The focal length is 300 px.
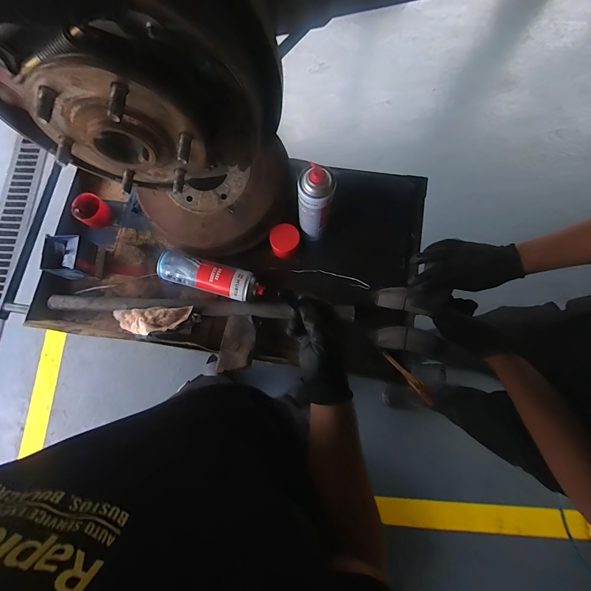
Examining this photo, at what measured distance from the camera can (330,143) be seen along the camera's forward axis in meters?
1.778

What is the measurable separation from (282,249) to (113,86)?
0.413m

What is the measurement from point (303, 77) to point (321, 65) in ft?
0.725

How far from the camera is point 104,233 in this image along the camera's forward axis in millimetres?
721

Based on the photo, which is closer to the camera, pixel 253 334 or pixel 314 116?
pixel 253 334

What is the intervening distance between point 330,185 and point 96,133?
1.083 ft

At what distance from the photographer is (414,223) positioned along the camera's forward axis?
0.675 m

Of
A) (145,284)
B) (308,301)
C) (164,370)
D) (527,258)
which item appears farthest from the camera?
(164,370)

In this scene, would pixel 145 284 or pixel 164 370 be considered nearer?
pixel 145 284

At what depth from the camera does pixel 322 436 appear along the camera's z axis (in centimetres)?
44.4

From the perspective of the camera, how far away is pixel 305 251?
78.6 cm

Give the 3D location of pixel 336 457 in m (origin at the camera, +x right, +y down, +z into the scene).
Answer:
(0.059, 0.233, 0.436)

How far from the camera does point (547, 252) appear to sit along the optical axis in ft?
1.704

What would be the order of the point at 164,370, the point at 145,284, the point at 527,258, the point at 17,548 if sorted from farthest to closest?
the point at 164,370
the point at 145,284
the point at 527,258
the point at 17,548

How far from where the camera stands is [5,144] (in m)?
1.683

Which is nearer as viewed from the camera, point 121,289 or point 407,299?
point 407,299

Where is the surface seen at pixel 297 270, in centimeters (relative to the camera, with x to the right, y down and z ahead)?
(0.5, -5.7, 68.0)

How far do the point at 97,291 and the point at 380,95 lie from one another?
1.907 meters

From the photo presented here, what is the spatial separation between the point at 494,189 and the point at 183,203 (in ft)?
4.951

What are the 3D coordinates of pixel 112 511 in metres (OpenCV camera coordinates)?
(-0.125, 0.147, 0.207)

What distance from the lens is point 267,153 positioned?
0.599m

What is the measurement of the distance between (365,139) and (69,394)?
2.051 metres

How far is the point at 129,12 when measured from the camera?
252 millimetres
